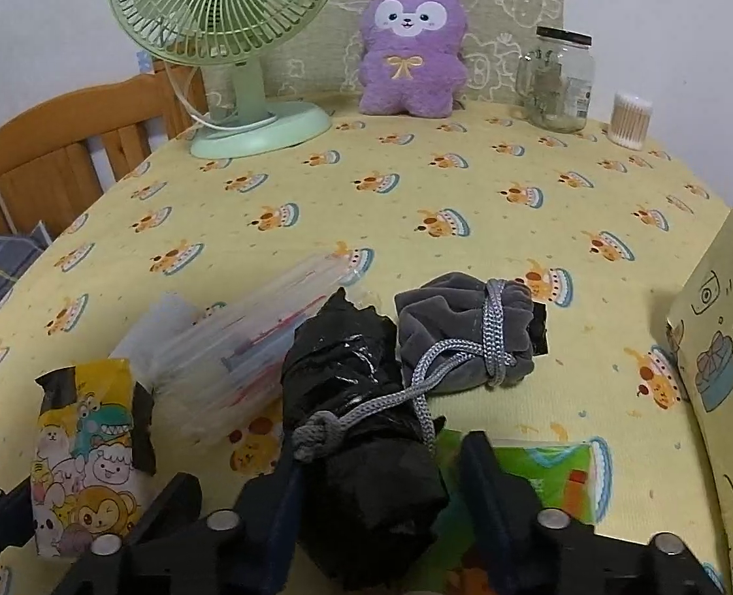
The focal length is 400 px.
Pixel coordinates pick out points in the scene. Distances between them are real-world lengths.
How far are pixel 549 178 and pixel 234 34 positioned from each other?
0.311m

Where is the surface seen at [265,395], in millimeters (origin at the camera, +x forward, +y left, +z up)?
(156, 41, -39)

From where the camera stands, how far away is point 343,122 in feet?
1.520

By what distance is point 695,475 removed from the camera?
0.114 metres

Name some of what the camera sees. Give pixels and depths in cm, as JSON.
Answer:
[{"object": "drawstring pouch", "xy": [468, 332], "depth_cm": 14.2}, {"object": "table", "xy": [455, 195], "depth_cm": 29.3}, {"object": "tissue pack", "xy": [453, 569], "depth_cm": 8.6}, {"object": "black bag", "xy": [364, 443], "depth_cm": 10.2}, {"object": "fan", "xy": [227, 19], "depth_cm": 27.8}]

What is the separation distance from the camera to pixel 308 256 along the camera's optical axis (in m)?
0.239

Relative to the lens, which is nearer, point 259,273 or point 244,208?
point 259,273

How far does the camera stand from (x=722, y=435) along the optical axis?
106 millimetres

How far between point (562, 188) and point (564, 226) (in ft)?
0.233

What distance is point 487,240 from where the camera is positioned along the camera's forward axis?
9.61 inches

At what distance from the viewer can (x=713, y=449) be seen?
0.362 feet

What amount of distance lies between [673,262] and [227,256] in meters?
0.307

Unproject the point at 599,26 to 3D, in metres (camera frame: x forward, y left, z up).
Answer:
(0.423, -0.333, 0.419)

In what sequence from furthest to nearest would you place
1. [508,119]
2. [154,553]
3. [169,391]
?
[508,119]
[169,391]
[154,553]

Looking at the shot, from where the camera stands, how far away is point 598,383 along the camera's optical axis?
0.511 feet

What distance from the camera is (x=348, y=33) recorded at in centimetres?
50.5

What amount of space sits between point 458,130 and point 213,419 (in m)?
0.402

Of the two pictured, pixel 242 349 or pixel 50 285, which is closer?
pixel 242 349
